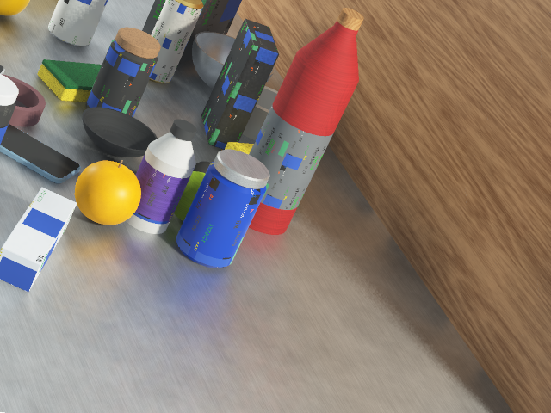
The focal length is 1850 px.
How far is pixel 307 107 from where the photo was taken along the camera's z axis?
2346mm

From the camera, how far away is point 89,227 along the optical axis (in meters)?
2.237

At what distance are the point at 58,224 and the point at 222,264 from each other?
0.796ft

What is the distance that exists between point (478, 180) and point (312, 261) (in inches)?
9.56

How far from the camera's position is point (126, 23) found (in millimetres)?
2866

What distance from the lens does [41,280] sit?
208.2 centimetres

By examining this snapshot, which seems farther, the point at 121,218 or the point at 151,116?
the point at 151,116

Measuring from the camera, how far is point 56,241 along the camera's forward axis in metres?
2.132

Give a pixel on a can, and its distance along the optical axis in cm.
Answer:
(173, 35), 267.5 cm

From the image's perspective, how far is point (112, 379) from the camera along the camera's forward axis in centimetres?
196.3

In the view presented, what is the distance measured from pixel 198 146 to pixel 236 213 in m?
0.356

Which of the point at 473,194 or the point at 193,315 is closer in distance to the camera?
the point at 193,315

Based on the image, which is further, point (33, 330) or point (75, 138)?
point (75, 138)

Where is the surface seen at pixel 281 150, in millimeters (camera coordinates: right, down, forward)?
(8, -72, 2374)

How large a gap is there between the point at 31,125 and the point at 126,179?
242mm

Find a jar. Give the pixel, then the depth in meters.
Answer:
(125,71), 2.472 meters

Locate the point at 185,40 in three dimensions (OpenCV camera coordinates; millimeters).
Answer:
(-131, -242, 2688)

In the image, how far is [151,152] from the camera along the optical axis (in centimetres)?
225.6

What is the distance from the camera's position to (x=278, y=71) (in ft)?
9.705
